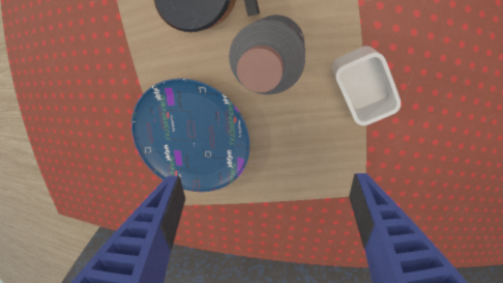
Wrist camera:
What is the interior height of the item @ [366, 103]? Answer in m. 0.04
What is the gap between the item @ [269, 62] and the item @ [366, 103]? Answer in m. 0.04
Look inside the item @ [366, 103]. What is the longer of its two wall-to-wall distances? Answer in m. 0.06
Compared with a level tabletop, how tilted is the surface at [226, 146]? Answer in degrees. 0
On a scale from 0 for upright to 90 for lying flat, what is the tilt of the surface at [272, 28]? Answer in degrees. 33
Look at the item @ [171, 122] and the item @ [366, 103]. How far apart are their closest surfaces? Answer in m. 0.11
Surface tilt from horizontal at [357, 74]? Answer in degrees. 0
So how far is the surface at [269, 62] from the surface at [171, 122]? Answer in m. 0.22
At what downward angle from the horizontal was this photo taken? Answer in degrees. 60
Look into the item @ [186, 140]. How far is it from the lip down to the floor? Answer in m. 0.01
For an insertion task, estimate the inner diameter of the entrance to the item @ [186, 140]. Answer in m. 0.16
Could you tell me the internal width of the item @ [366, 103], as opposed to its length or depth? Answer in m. 0.05
